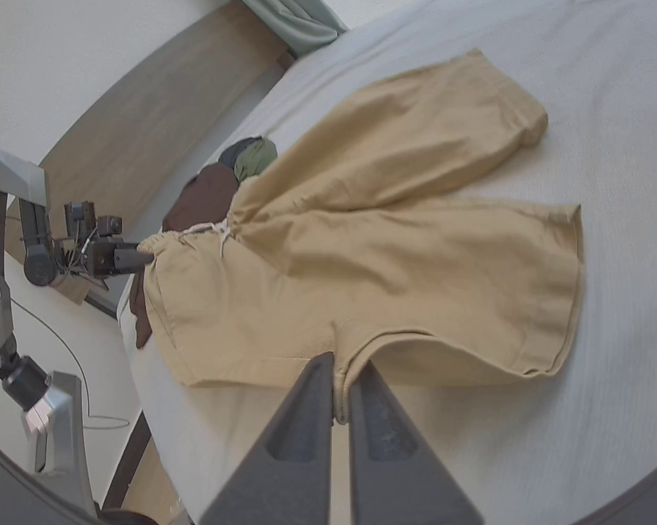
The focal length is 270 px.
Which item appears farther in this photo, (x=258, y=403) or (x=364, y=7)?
(x=364, y=7)

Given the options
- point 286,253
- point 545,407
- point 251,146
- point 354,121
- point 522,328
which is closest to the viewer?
point 545,407

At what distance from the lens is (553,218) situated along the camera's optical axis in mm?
142

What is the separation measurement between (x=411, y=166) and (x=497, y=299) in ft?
0.47

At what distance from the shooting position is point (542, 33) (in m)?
0.22

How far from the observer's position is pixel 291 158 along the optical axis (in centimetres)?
35.2

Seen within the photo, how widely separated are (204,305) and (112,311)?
83.4 centimetres

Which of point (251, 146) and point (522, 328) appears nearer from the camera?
point (522, 328)

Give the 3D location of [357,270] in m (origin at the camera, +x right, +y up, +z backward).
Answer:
(0.023, -0.007, -0.217)

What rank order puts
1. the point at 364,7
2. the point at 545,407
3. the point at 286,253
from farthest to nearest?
the point at 364,7 → the point at 286,253 → the point at 545,407

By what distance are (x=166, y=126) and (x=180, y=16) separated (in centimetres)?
55.6

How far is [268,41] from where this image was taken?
105.2 centimetres

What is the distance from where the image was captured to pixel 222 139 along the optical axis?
1.01 meters

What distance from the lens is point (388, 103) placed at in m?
0.32

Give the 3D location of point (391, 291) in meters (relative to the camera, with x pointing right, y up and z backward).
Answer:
(0.046, -0.022, -0.196)

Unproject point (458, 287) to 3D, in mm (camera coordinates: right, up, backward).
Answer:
(84, -18, -166)

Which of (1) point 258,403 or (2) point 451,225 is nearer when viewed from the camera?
(2) point 451,225

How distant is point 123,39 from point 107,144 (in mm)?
464

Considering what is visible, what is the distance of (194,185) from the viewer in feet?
2.02

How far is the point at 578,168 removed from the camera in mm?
142

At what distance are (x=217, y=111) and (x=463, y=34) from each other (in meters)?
0.98

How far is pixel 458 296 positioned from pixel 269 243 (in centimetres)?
20.8

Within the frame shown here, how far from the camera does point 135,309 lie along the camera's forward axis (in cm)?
57.0
